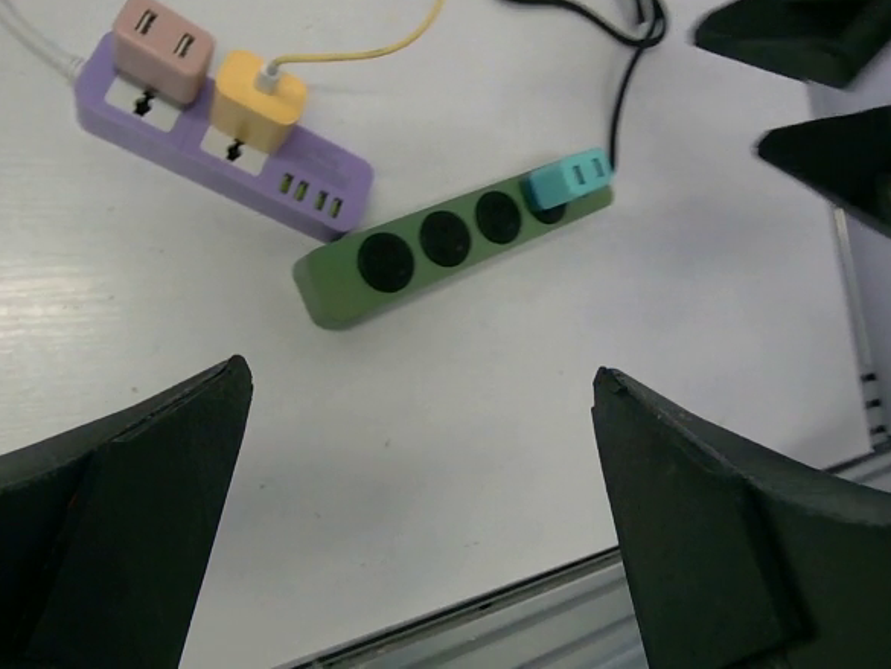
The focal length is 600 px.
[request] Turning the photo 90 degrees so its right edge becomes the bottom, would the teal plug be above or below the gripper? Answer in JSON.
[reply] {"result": "below"}
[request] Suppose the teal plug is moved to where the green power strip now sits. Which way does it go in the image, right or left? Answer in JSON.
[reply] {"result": "left"}
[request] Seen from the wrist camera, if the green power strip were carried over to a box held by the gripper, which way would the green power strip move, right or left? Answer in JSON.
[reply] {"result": "right"}
